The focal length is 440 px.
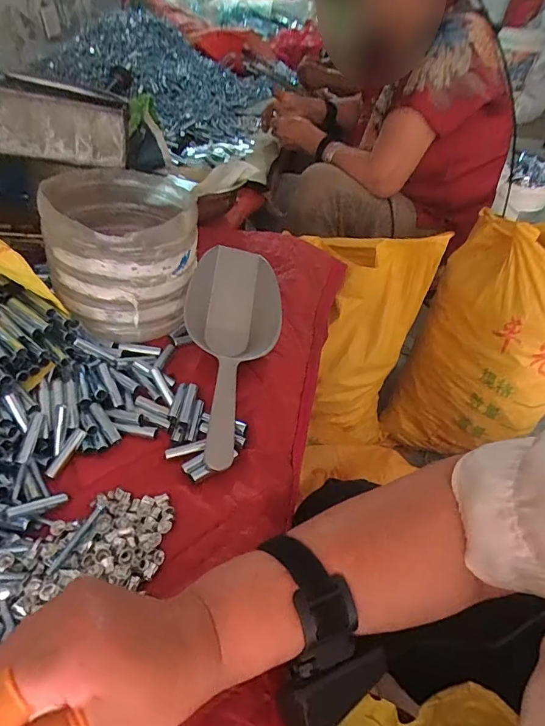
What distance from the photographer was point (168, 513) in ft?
1.176

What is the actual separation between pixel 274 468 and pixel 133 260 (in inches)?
9.43

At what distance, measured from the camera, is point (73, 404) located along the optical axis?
0.418m

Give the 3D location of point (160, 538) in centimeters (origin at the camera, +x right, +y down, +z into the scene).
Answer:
(-8.8, 13.7, 34.2)

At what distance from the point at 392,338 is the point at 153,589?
0.652 m

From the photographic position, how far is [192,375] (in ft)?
1.515

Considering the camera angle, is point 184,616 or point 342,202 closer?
point 184,616

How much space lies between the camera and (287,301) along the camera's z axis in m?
0.594

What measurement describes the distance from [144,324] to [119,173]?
17.3 cm

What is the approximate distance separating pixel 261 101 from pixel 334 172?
50.4 centimetres

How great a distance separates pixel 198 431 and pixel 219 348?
0.134 m

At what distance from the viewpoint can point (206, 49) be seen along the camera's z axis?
1267 mm

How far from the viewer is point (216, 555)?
1.099ft

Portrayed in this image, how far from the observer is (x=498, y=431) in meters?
0.881

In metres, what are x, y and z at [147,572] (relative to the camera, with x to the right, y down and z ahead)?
(-0.093, 0.156, 0.327)

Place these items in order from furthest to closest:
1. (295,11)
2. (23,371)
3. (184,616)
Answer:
(295,11)
(23,371)
(184,616)

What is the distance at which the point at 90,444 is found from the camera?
1.341ft

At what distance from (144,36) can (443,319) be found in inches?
39.55

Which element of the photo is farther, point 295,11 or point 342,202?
point 295,11

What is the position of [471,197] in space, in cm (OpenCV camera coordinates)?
(46.6, -38.7, 102.5)

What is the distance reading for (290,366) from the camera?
52.1cm

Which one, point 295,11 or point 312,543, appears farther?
point 295,11

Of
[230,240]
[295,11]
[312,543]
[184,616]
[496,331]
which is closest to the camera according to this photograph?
[184,616]
